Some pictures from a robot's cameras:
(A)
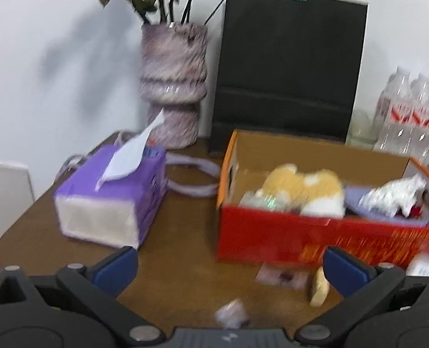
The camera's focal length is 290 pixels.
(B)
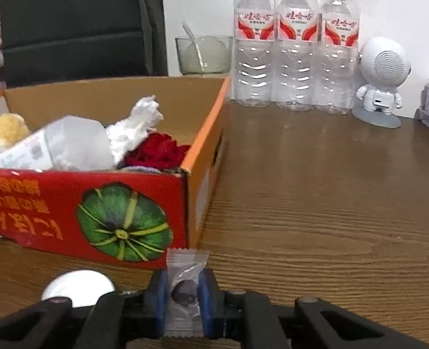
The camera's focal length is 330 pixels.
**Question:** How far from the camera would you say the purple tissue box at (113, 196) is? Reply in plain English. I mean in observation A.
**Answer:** I'd say 11.0 inches.

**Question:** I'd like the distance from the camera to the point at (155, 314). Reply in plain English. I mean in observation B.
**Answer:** 3.5 inches, roughly.

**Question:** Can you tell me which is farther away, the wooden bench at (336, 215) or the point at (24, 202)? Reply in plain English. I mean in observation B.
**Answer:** The wooden bench at (336, 215) is further.

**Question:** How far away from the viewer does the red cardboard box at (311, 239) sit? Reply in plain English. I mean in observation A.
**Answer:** Estimated at 10.6 inches.

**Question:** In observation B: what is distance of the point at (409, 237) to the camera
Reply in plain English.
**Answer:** Its depth is about 9.0 inches.

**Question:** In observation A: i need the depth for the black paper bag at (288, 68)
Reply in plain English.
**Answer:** It's about 18.9 inches away.

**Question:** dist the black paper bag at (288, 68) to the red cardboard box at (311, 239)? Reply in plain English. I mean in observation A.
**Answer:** They're about 13.0 inches apart.

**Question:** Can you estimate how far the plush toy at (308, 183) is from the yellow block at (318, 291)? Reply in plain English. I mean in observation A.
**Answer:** Straight line: 5.4 inches.

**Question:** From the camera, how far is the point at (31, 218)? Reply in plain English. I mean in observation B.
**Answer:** 7.6 inches.

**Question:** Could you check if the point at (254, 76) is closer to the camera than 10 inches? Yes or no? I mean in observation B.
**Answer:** No.

